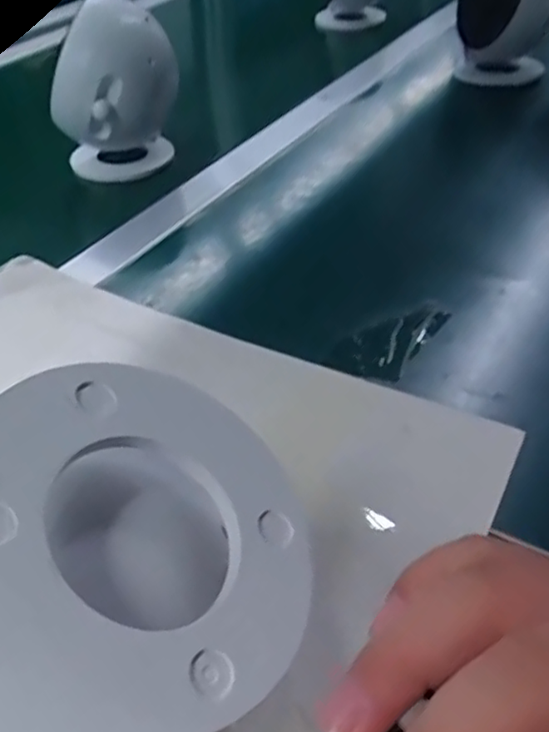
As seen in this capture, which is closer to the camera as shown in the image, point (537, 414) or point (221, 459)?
point (221, 459)

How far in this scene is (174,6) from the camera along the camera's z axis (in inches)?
46.51

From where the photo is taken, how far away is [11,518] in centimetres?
14.0

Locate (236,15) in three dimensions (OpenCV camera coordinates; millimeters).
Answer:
(-66, -599, 1184)

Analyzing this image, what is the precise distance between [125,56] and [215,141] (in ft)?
2.692

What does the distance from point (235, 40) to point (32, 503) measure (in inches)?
47.91

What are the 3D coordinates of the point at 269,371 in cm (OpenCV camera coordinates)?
(-0.3, 0.4, 38.8)

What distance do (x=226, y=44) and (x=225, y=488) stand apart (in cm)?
119.8

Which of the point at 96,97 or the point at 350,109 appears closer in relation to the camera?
the point at 96,97

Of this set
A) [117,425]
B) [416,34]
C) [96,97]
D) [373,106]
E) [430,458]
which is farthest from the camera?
[373,106]

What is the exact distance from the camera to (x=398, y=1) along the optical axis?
1.261 metres

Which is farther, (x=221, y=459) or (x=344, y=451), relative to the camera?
(x=344, y=451)

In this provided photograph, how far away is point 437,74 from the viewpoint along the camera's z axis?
768 mm

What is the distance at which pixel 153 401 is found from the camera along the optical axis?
0.582 ft

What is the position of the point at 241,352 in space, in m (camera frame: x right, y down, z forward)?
(-0.020, -0.008, 0.395)

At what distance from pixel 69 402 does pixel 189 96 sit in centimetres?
121.4

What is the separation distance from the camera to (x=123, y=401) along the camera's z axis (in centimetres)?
17.3

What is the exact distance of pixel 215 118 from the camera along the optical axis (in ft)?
4.214

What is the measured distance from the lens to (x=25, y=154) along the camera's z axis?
0.584 m

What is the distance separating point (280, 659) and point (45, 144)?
54.3 centimetres

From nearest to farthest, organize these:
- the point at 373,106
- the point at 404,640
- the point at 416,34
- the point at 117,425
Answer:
the point at 404,640 → the point at 117,425 → the point at 416,34 → the point at 373,106

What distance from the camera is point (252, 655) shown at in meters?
0.151

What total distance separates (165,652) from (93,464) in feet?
0.184
